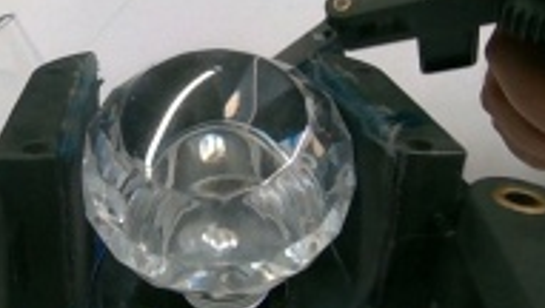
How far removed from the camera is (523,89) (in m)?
0.207

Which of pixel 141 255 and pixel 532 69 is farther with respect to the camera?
pixel 532 69

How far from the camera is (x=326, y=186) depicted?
0.310 feet

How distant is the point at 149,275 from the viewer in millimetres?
87

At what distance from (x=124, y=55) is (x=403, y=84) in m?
0.158

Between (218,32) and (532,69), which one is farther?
(218,32)

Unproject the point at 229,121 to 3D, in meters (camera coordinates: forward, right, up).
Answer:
(0.097, -0.007, 0.005)

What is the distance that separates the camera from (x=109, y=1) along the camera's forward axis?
39.3 centimetres

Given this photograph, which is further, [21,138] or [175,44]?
[175,44]

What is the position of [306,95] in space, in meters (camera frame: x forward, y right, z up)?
(0.100, 0.005, 0.009)

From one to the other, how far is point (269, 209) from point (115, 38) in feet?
0.998

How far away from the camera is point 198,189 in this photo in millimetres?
91

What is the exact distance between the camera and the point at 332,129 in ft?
0.323

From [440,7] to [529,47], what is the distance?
0.132 feet

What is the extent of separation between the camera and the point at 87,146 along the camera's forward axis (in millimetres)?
91

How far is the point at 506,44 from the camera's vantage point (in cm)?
20.6

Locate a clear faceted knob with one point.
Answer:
(218,178)
